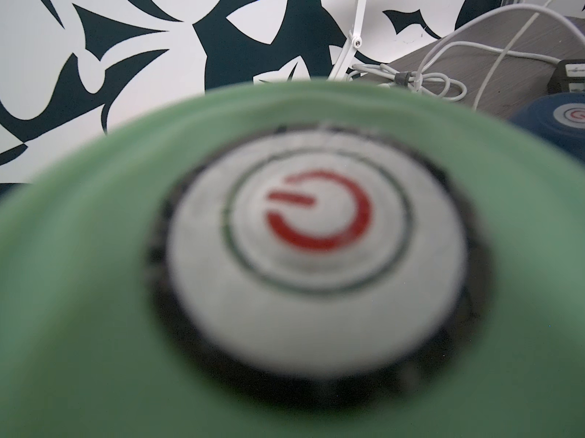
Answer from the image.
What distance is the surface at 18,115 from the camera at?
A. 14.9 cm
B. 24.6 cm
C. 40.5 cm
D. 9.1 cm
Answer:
C. 40.5 cm
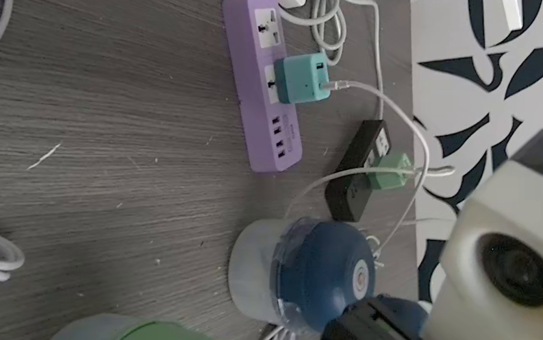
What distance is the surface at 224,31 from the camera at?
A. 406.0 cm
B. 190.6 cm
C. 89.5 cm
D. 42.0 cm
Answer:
D. 42.0 cm
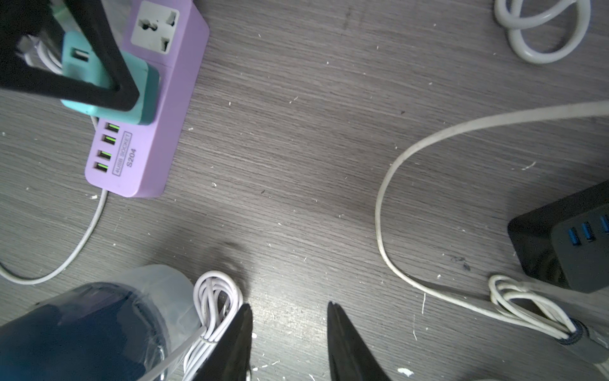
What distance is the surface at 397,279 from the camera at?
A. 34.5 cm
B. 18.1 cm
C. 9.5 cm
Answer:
B. 18.1 cm
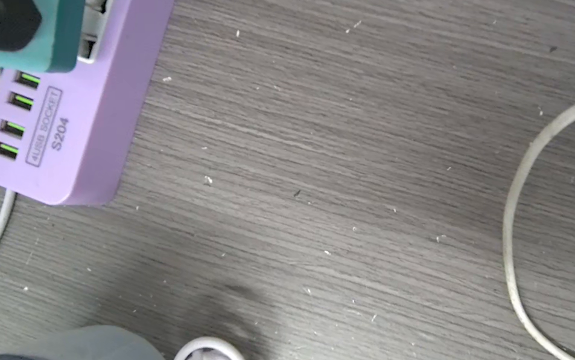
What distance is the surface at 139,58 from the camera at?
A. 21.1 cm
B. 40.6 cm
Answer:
A. 21.1 cm
